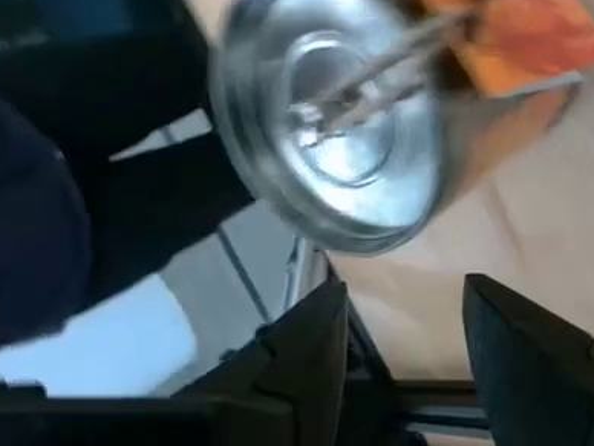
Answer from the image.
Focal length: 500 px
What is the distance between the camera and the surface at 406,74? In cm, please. 9.9 centimeters.
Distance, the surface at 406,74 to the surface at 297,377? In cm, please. 6.5 centimeters.
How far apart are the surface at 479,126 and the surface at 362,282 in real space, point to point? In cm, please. 19.2 centimeters.
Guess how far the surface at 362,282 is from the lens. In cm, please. 29.2 centimeters.
